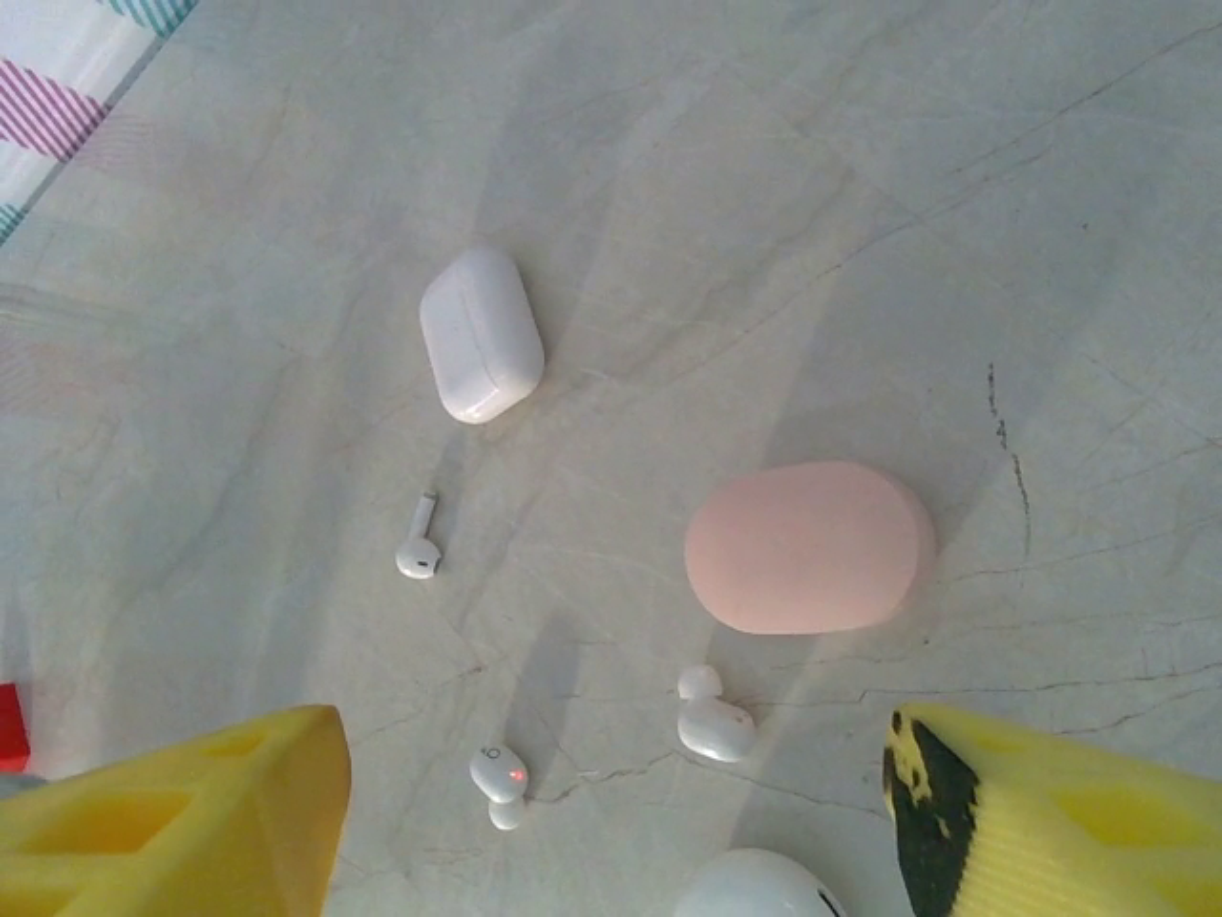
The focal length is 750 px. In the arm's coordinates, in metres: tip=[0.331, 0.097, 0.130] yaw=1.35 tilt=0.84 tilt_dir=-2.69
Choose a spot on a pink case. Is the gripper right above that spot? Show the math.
Pink case: pixel (812, 545)
Going straight down, the gripper lands at: (885, 658)
Error right in the image ≈ -0.007 m
Error up in the image ≈ 0.028 m
Image right, in the arm's axes = (cos(yaw), sin(yaw)) = (cos(1.35), sin(1.35)) = (0.219, 0.976)
Image up, in the arm's axes = (-sin(yaw), cos(yaw)) = (-0.976, 0.219)
Move = error right · image right + error up · image up = -0.007 · (0.219, 0.976) + 0.028 · (-0.976, 0.219) = (-0.029, -0.001) m
Target = tip + move = (0.331, 0.097) + (-0.029, -0.001) = (0.302, 0.096) m
Length of the move = √((-0.029)² + (-0.001)²) = 0.029 m
Lined up (within 0.02 m)? 0.029 ≥ 0.02, so no
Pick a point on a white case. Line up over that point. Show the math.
White case: pixel (480, 335)
Going straight down, the gripper lands at: (885, 658)
Error right in the image ≈ -0.120 m
Error up in the image ≈ 0.103 m
Image right, in the arm's axes = (cos(yaw), sin(yaw)) = (cos(1.35), sin(1.35)) = (0.219, 0.976)
Image up, in the arm's axes = (-sin(yaw), cos(yaw)) = (-0.976, 0.219)
Move = error right · image right + error up · image up = -0.120 · (0.219, 0.976) + 0.103 · (-0.976, 0.219) = (-0.127, -0.095) m
Target = tip + move = (0.331, 0.097) + (-0.127, -0.095) = (0.204, 0.002) m
Length of the move = √((-0.127)² + (-0.095)²) = 0.159 m
Lined up to begin with (within 0.02 m)? 0.159 ≥ 0.02, so no
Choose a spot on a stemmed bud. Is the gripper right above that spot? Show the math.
Stemmed bud: pixel (419, 545)
Going straight down, the gripper lands at: (885, 658)
Error right in the image ≈ -0.167 m
Error up in the image ≈ 0.035 m
Image right, in the arm's axes = (cos(yaw), sin(yaw)) = (cos(1.35), sin(1.35)) = (0.219, 0.976)
Image up, in the arm's axes = (-sin(yaw), cos(yaw)) = (-0.976, 0.219)
Move = error right · image right + error up · image up = -0.167 · (0.219, 0.976) + 0.035 · (-0.976, 0.219) = (-0.071, -0.155) m
Target = tip + move = (0.331, 0.097) + (-0.071, -0.155) = (0.260, -0.058) m
Length of the move = √((-0.071)² + (-0.155)²) = 0.170 m
Lined up (within 0.02 m)? 0.170 ≥ 0.02, so no
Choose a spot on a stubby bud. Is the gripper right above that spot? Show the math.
Stubby bud: pixel (715, 725)
Going straight down, the gripper lands at: (885, 658)
Error right in the image ≈ -0.043 m
Error up in the image ≈ -0.018 m
Image right, in the arm's axes = (cos(yaw), sin(yaw)) = (cos(1.35), sin(1.35)) = (0.219, 0.976)
Image up, in the arm's axes = (-sin(yaw), cos(yaw)) = (-0.976, 0.219)
Move = error right · image right + error up · image up = -0.043 · (0.219, 0.976) + (-0.018) · (-0.976, 0.219) = (0.008, -0.046) m
Target = tip + move = (0.331, 0.097) + (0.008, -0.046) = (0.339, 0.051) m
Length of the move = √(0.008² + (-0.046)²) = 0.047 m
Lined up (within 0.02 m)? 0.047 ≥ 0.02, so no
